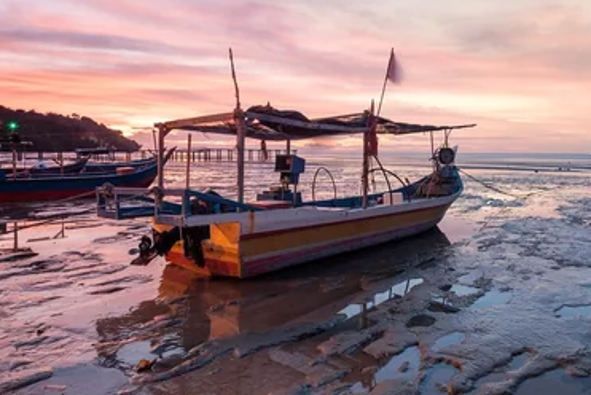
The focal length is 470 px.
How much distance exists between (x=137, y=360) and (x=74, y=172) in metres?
25.0

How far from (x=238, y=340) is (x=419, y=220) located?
353 inches

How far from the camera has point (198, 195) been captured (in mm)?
9471

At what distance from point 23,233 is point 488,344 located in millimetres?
14353

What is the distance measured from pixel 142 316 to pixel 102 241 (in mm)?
6978

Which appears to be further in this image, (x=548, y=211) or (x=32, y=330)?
(x=548, y=211)

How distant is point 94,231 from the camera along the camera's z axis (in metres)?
16.0

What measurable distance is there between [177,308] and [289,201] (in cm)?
416

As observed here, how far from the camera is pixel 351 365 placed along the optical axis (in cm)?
603

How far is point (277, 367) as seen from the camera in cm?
608

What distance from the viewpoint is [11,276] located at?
1061 cm

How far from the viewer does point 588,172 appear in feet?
156

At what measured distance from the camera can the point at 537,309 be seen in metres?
7.75

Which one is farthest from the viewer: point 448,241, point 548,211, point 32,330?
point 548,211

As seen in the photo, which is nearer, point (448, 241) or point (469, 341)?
point (469, 341)

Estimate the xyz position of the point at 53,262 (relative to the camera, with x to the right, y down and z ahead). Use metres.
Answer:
(-5.47, 1.45, 11.86)

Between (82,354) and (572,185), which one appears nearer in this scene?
(82,354)

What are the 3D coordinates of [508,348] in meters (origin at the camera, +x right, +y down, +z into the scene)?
(2.95, 2.07, 6.31)

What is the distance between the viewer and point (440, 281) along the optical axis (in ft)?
32.6

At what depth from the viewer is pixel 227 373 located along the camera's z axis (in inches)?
235

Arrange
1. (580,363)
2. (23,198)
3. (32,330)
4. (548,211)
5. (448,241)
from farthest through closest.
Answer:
1. (23,198)
2. (548,211)
3. (448,241)
4. (32,330)
5. (580,363)

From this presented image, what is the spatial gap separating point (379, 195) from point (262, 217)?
306 inches

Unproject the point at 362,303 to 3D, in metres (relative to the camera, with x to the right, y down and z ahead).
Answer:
(1.25, 1.92, 8.64)
